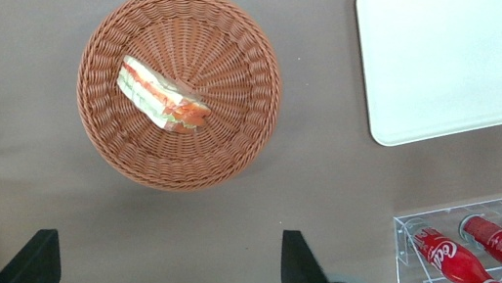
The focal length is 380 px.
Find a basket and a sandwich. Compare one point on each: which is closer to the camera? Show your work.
Basket: pixel (106, 132), depth ≈ 57.3 cm
Sandwich: pixel (161, 94), depth ≈ 48.9 cm
Depths: 48.9 < 57.3
Closer: sandwich
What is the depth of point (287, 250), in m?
0.14
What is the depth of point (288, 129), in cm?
61.8
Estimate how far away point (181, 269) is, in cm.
65.2
